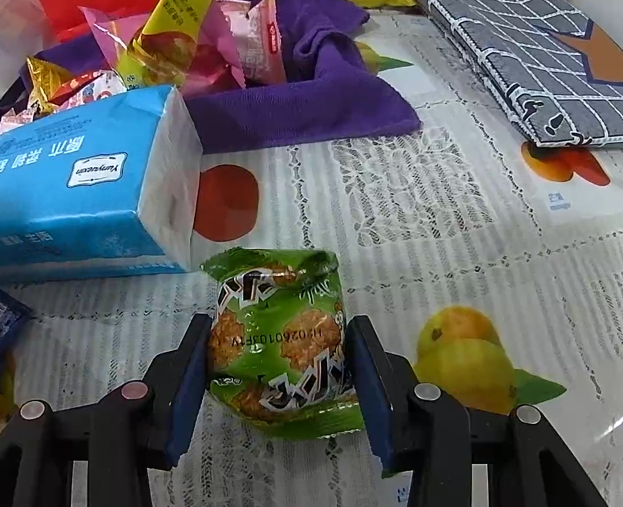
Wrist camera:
Question: The surface at <519, 352> or the surface at <387, 144>: which one is farther away from the camera?
Answer: surface at <387, 144>

Question: Which is the closer of the two, the surface at <249, 407> or the surface at <522, 203>?
Answer: surface at <249, 407>

Question: So how far away from us is the surface at <572, 179> in this picture, in metres? Roughly is fine. Number only.
Answer: 0.18

Question: Range to the surface at <63, 386>, in metres? Roughly is fine. Number only.
Answer: 0.13

Question: What's the length of the vector from the surface at <572, 179> to the surface at <488, 126>, in metres? Roughly is fine. Number only.
Answer: 0.07

Question: Estimate the distance between the camera and the surface at <488, 126>. [metres] Roughly is fine. Number only.
Answer: 0.20

Question: How far from the surface at <522, 203> is the surface at <519, 352>, in metres? Roughly is fine. Number only.
Answer: 0.08

Question: I'd like to know the distance between the surface at <387, 144> and the surface at <249, 407>. [metres] Roughly is fine. Number only.
Answer: 0.16

